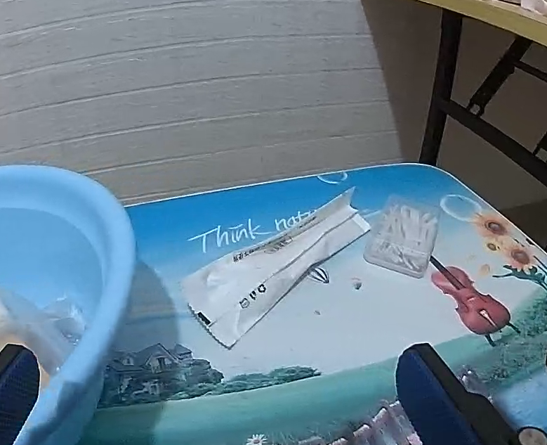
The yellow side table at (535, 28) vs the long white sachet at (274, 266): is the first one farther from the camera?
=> Yes.
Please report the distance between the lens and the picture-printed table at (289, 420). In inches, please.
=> 9 in.
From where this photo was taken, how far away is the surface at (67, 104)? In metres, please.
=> 0.71 m.
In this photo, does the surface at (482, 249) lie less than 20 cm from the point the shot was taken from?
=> No.
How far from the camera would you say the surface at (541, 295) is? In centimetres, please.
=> 31 cm.
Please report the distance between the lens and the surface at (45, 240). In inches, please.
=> 11 in.
